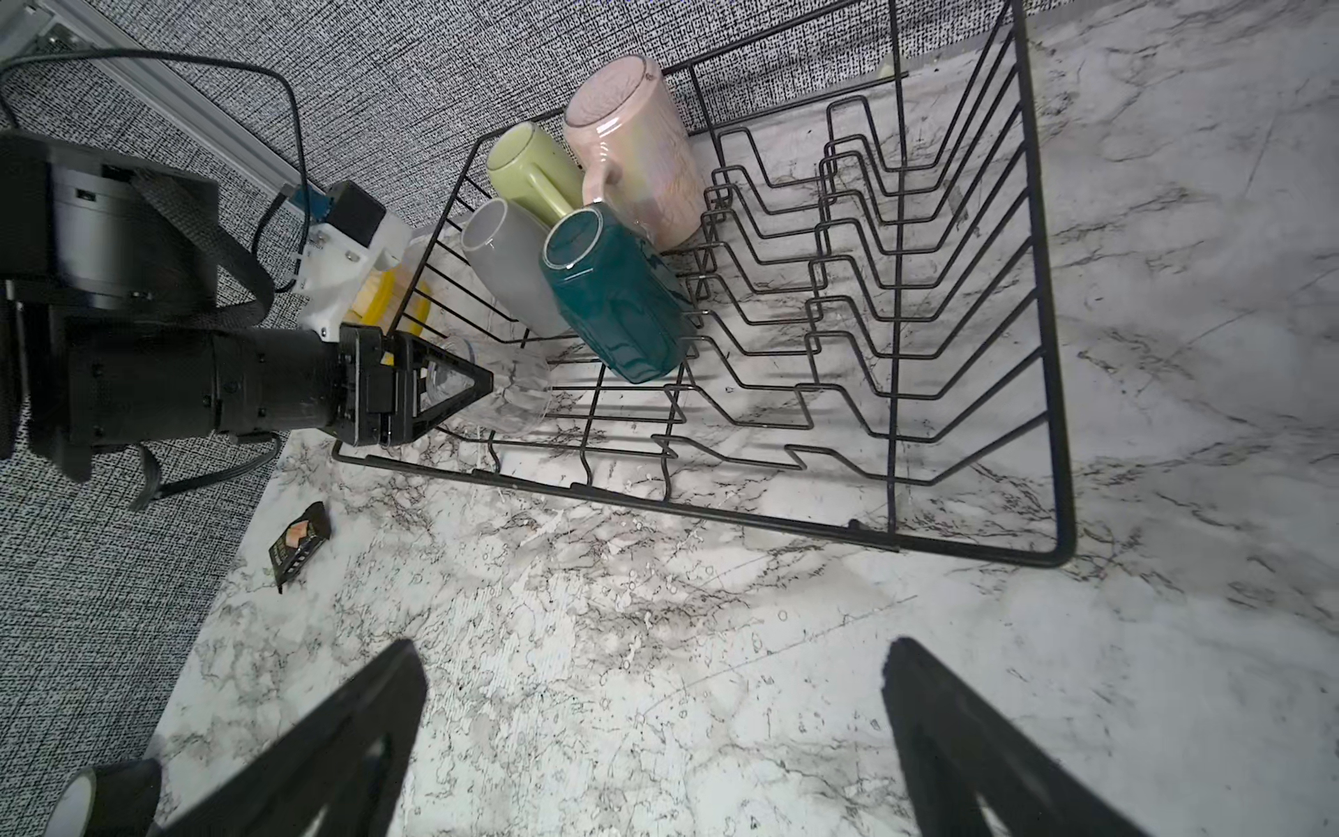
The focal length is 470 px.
Not the length, the width: how wide is the dark teal mug near 621,298? A rough figure will do.
3 in
How wide is the pale pink mug near 625,134 from the gripper's point of view? A rough figure will do.
3 in
